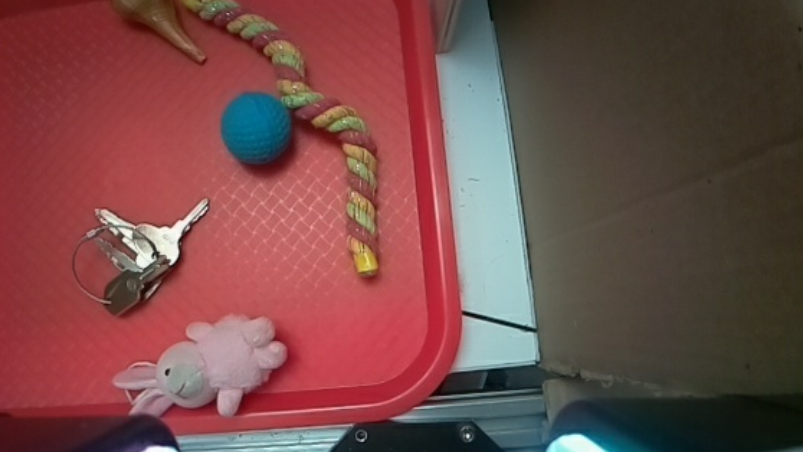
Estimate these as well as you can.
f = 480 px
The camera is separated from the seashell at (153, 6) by 29 centimeters.
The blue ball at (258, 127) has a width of 4 centimeters.
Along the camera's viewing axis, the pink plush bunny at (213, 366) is 27 centimeters out.
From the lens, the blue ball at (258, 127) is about 27 centimeters away.
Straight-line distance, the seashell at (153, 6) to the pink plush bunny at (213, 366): 23 centimeters.
